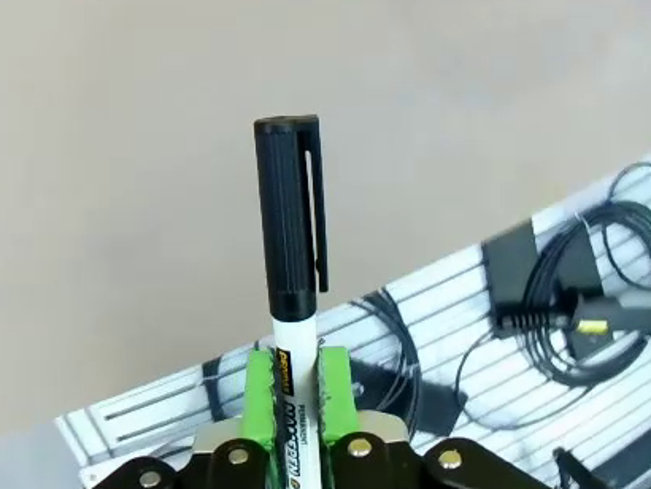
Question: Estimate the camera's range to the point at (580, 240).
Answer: 641 millimetres

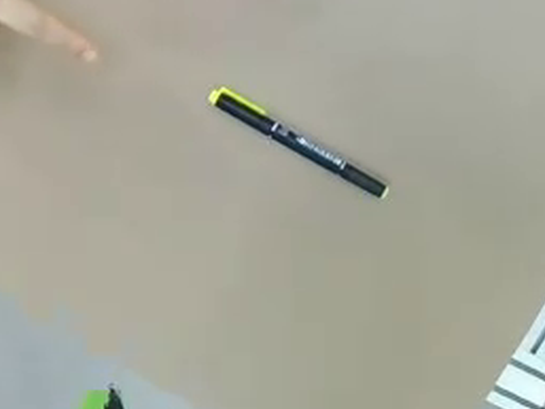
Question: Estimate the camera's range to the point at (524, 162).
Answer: 496 millimetres

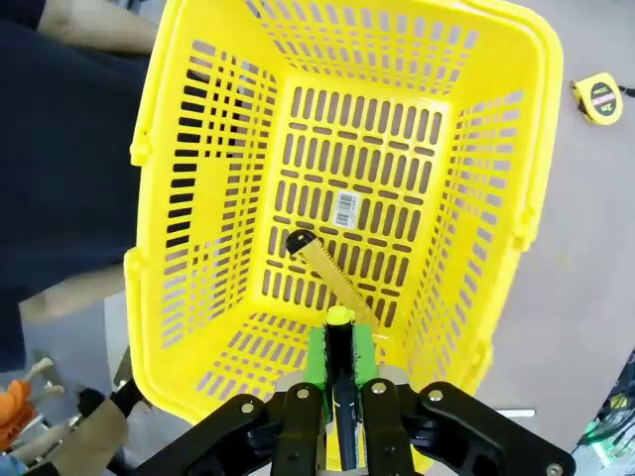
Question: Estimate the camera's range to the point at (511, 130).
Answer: 207 millimetres

